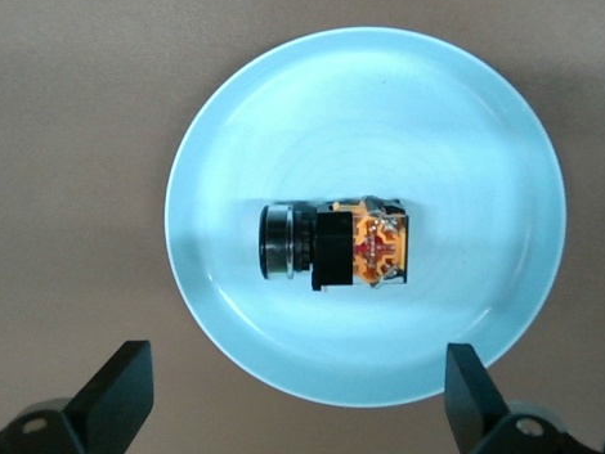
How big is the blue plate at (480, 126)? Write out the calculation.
Real size ≈ 18.5 cm
Edges: (166, 217), (565, 217)
Size in the image = 565 - 166 = 399 px
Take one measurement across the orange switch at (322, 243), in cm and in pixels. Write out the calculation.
Real size ≈ 6.6 cm
Edges: (259, 248), (406, 238)
Size in the image = sqrt((406 - 259)^2 + (248 - 238)^2) = 147 px
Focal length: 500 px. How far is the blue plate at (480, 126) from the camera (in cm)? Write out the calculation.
Depth = focal length * real size / size in the image = 500 * 18.5 / 399 = 23.2 cm
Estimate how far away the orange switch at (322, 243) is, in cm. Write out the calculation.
Depth = focal length * real size / size in the image = 500 * 6.6 / 147 = 22.4 cm
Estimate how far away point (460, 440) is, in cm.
13.4
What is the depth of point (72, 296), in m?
0.27
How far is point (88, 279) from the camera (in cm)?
26.4
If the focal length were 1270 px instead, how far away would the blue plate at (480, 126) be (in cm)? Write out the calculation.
Depth = focal length * real size / size in the image = 1270 * 18.5 / 399 = 58.9 cm
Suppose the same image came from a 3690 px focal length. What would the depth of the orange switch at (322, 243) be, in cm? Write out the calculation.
Depth = focal length * real size / size in the image = 3690 * 6.6 / 147 = 165.7 cm
